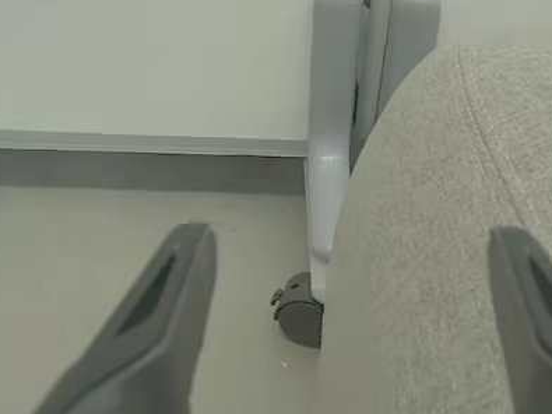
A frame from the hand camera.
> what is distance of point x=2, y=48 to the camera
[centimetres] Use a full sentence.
The camera is separated from point x=2, y=48 by 60.7 cm.
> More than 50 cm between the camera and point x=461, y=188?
no
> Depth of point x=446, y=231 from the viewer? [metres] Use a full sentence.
The distance from the camera to point x=446, y=231 is 0.210 m.
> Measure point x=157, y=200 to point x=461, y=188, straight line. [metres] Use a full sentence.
Going straight from point x=157, y=200 to point x=461, y=188 covers 0.515 m.
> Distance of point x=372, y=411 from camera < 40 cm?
yes
